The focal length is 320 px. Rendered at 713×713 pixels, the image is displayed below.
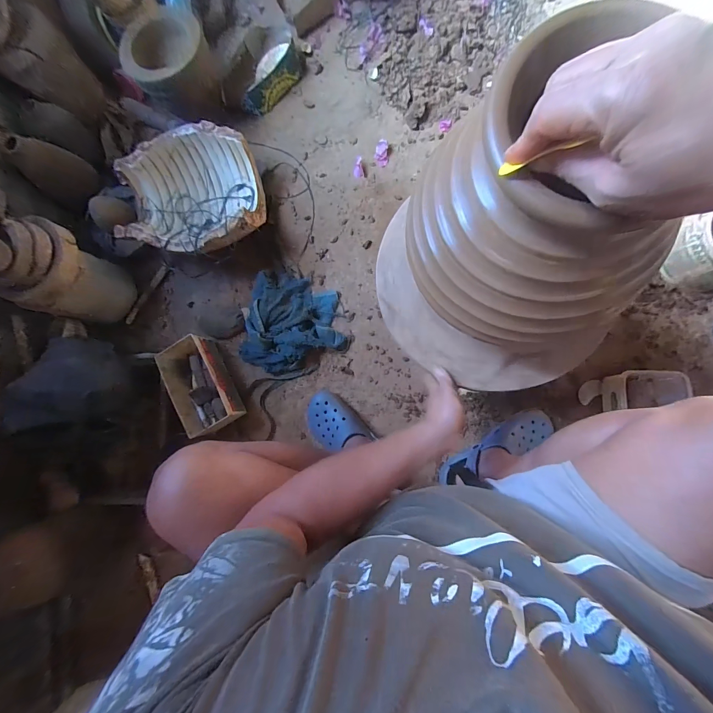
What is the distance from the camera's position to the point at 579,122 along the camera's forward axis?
0.551 feet

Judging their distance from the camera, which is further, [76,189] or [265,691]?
[76,189]

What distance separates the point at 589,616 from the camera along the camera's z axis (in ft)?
0.63

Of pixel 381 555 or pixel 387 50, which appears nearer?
pixel 381 555

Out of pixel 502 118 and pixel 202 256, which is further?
pixel 202 256

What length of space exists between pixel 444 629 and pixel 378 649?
0.04 m

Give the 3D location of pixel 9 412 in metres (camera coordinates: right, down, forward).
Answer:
(-0.720, 0.116, 0.674)

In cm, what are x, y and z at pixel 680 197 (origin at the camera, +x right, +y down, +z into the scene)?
(16.9, -8.3, 16.3)

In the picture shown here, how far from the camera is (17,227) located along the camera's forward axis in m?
0.70

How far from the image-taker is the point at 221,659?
0.17m

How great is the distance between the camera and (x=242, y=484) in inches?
16.31

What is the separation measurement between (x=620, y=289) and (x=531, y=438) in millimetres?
472

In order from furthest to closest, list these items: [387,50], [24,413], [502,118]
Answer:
1. [387,50]
2. [24,413]
3. [502,118]

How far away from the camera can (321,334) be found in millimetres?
820

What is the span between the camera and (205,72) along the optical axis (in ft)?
2.82

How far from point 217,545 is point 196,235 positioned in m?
0.72

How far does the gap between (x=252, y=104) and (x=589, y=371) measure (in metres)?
1.16

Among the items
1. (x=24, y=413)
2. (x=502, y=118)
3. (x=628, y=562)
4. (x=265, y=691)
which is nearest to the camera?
(x=265, y=691)

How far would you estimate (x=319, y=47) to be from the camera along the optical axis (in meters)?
0.94

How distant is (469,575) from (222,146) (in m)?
1.01

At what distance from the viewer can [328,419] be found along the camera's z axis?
0.77m

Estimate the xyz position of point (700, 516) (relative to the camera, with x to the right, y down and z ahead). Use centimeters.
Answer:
(32.3, 15.0, 28.9)

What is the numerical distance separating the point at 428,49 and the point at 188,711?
1.25 meters
